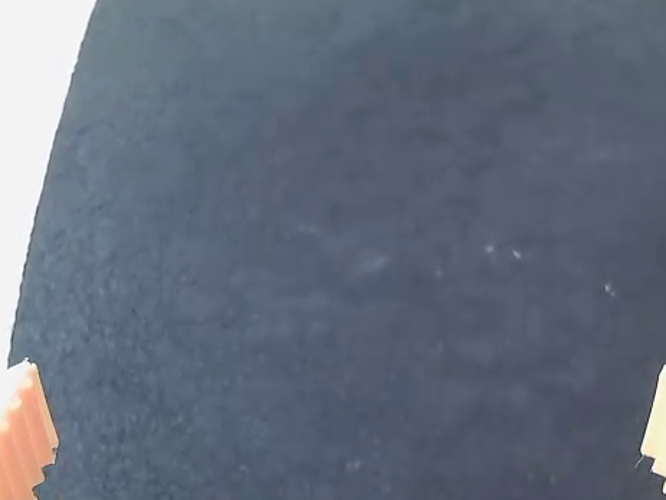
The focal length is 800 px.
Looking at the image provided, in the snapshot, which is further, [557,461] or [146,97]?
[146,97]

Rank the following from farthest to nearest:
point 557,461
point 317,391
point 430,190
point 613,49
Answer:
point 613,49
point 430,190
point 317,391
point 557,461

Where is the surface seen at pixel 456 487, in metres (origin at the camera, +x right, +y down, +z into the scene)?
(0.062, 0.120, 0.383)

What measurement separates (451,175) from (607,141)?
4.63 inches

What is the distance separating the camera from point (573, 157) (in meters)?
0.510

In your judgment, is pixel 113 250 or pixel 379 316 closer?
pixel 379 316

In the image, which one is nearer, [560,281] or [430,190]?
[560,281]

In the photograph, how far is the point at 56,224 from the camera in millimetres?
492

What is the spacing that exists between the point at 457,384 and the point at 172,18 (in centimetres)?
38.2

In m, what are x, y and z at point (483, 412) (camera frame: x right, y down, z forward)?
(0.079, 0.086, 0.407)

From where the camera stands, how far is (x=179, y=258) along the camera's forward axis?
18.57 inches

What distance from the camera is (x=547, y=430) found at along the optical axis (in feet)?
1.311

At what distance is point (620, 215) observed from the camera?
1.577ft

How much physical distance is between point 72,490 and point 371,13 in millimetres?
419

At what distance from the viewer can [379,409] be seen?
411 millimetres

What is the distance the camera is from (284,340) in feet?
1.432

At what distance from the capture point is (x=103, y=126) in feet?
1.782

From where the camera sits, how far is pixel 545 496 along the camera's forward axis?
377 millimetres

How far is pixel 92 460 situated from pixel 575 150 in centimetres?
36.3

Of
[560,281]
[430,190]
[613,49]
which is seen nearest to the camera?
[560,281]

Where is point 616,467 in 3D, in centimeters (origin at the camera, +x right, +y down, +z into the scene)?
(14.9, 11.5, 38.4)

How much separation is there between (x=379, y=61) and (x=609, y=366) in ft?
0.920

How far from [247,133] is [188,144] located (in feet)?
0.134
